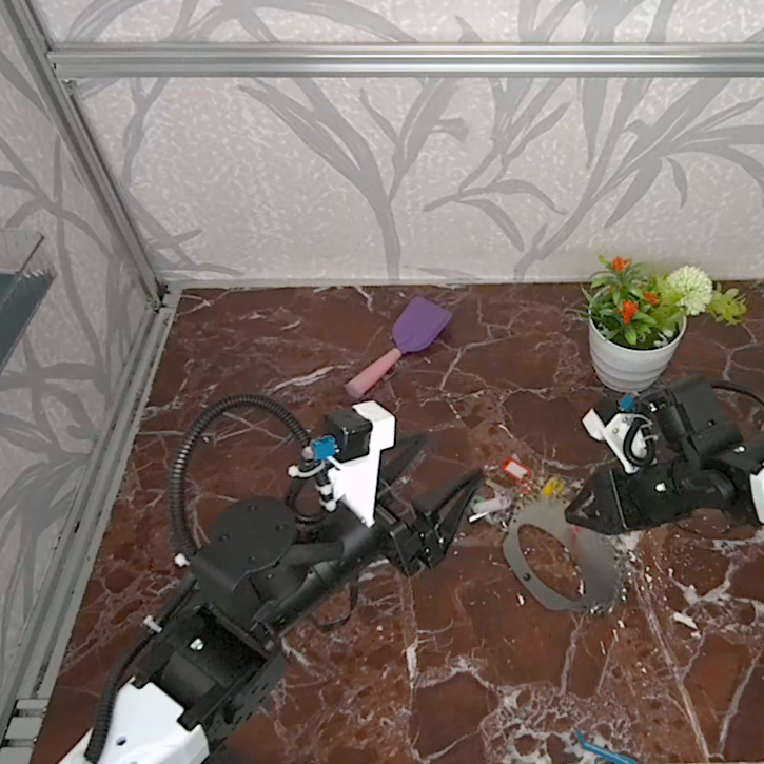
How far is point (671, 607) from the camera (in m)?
0.901
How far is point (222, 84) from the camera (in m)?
1.007
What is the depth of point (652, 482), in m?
0.788
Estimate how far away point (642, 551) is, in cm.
94.7
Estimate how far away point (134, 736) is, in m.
0.502
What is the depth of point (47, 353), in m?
1.001
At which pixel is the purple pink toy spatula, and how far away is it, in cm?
(422, 322), 117.5 cm
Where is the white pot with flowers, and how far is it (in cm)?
(635, 322), 99.5 cm
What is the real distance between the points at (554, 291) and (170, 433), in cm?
60.2
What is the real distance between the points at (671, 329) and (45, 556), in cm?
86.5
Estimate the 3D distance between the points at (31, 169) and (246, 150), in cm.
26.4
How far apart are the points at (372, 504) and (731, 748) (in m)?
0.495
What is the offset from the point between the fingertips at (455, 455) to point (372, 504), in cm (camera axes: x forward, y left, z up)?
-8.3, 6.1, -2.7
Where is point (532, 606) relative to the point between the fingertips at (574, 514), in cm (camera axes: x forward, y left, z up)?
1.7, 4.7, -11.0
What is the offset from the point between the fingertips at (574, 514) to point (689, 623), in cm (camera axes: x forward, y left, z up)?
0.4, -13.2, -12.5
